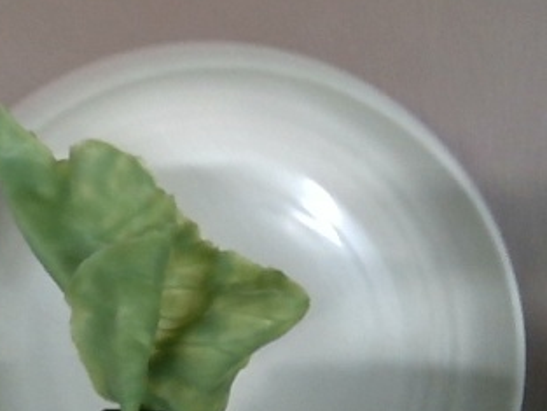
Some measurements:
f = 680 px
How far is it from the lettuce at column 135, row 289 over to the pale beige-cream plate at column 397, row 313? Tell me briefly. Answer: Around 12.9 centimeters.
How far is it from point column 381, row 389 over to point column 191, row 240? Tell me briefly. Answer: Around 12.1 centimeters.
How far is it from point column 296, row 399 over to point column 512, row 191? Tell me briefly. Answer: Around 10.7 centimeters.
